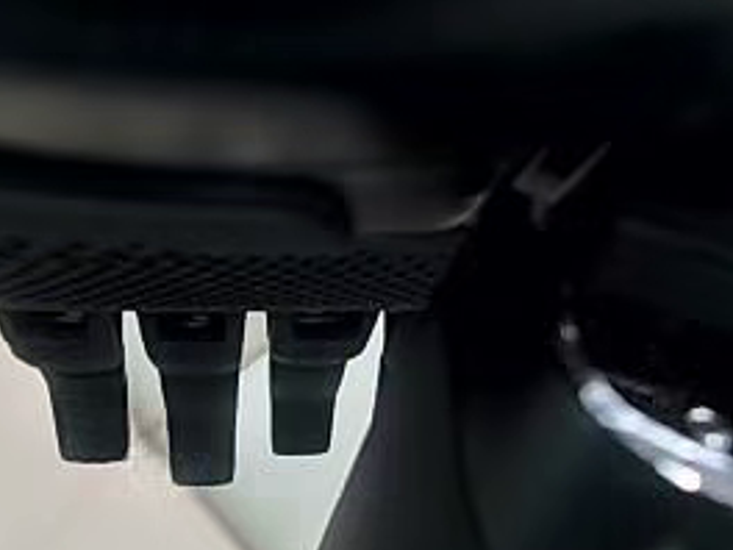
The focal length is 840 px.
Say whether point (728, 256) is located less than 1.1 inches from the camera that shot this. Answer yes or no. No.
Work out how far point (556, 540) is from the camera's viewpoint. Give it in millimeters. Maybe 64 millimeters.
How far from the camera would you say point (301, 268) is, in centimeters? It's 8 centimeters away.
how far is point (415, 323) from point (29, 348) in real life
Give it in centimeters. roughly 7 centimeters
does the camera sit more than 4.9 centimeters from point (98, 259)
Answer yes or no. Yes.
